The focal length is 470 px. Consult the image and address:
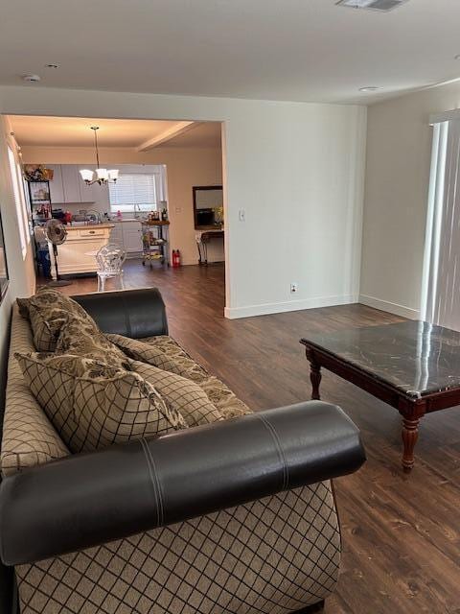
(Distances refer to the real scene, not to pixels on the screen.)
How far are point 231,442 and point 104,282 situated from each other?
6.94 metres

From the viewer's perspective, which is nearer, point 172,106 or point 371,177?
point 172,106

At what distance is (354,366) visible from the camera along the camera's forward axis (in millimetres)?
2521

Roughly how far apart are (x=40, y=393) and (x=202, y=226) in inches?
353

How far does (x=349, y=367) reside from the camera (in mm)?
2574

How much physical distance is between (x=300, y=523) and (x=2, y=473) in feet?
2.81

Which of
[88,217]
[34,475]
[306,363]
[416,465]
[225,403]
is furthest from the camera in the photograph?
[88,217]

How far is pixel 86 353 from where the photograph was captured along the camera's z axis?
1594 mm

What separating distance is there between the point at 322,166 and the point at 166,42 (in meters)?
2.91

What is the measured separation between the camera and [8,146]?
4984mm

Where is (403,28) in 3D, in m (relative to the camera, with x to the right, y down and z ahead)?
(1.03, -1.64, 2.77)

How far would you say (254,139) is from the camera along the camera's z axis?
5086 mm

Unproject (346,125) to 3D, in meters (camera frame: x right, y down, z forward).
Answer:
(1.35, -2.11, 5.45)

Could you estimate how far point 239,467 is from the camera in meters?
1.19

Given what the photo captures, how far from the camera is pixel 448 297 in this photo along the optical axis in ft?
15.2

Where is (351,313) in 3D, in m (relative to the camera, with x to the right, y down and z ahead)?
(1.41, 0.07, 5.48)

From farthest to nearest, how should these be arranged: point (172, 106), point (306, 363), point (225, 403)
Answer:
point (172, 106) → point (306, 363) → point (225, 403)

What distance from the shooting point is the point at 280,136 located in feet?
17.0

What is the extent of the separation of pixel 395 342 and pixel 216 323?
261 centimetres

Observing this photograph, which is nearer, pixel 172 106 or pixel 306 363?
pixel 306 363

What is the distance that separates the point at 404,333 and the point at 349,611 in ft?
6.12

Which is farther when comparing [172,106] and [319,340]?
[172,106]

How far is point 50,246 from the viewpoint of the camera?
8.24 m
